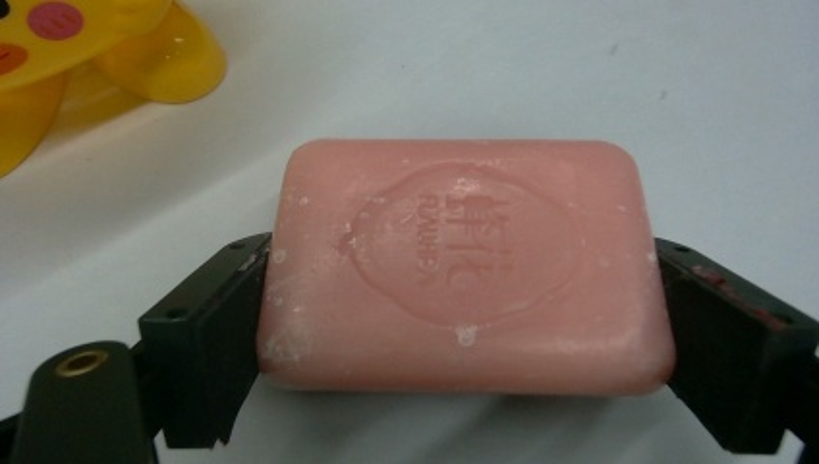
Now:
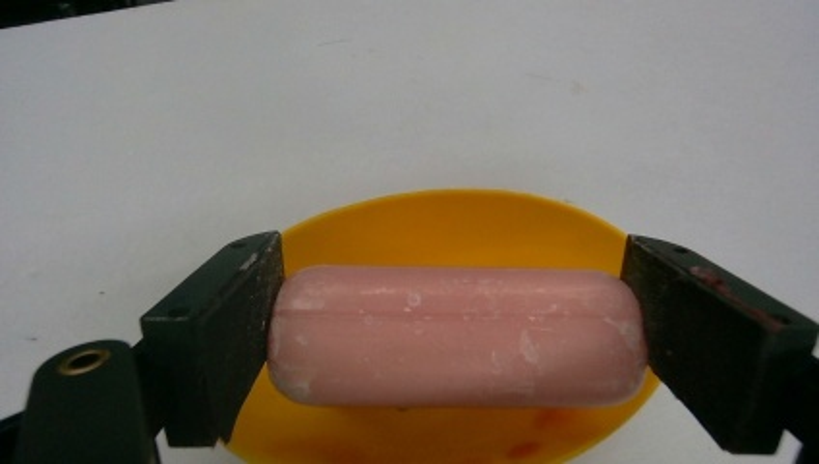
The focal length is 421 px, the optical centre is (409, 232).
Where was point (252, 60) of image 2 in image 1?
out of view
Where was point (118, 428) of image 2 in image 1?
on the gripper
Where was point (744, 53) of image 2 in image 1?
out of view
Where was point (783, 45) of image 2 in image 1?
out of view
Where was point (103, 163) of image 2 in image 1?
out of view
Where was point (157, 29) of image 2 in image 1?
out of view
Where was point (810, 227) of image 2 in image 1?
out of view
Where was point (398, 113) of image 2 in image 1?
out of view
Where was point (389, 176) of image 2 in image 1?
out of view
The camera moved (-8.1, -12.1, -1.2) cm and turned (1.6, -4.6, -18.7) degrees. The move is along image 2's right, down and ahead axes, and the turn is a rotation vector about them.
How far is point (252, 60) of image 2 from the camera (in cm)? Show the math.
Match in image 1: out of view, so can't triangulate
Depth by eye: about 21.9 cm
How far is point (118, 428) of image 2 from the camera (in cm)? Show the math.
Match in image 1: it moves with the camera, so can't triangulate
Depth by eye: about 4.8 cm
